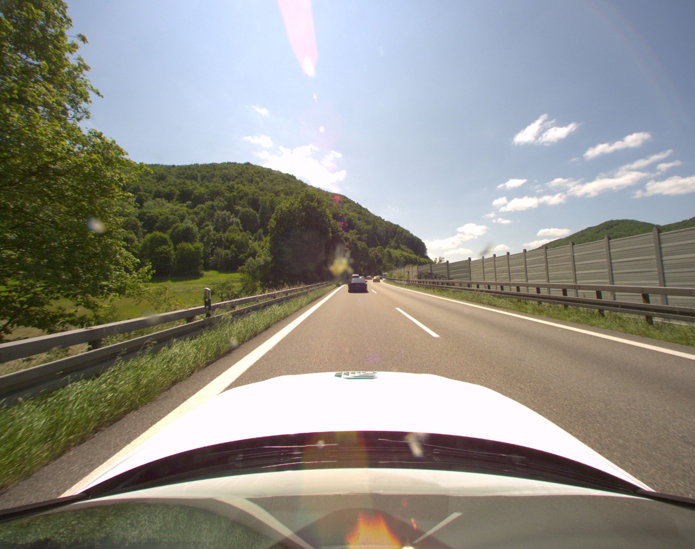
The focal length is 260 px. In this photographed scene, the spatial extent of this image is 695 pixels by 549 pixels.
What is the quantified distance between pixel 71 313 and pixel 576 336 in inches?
520

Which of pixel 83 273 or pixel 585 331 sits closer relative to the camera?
pixel 83 273

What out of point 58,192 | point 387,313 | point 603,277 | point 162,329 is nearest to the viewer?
point 162,329

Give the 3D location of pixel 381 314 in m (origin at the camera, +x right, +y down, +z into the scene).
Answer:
(1.14, 1.60, 10.25)

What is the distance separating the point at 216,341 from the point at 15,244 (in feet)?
13.8

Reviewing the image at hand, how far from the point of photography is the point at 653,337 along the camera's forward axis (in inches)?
235

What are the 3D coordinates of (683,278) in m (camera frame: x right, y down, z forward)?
(12.41, 0.20, 9.73)

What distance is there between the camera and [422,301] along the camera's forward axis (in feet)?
51.1

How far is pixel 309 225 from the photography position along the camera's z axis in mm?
42216

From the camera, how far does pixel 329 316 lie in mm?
10089

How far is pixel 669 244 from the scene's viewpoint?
33.2ft

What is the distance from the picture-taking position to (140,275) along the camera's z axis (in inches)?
343

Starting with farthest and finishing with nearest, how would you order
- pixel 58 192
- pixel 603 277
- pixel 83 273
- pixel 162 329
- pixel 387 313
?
1. pixel 603 277
2. pixel 387 313
3. pixel 58 192
4. pixel 83 273
5. pixel 162 329

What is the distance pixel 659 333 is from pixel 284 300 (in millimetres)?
11492

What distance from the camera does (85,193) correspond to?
18.0ft

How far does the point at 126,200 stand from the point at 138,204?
32 centimetres

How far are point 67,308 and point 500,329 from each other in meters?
12.7

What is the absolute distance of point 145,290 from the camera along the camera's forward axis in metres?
8.32

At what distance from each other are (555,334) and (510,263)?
624 inches

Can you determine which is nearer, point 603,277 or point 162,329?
point 162,329

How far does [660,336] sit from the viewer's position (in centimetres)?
590

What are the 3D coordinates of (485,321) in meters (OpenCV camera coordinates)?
(4.35, 1.56, 8.49)
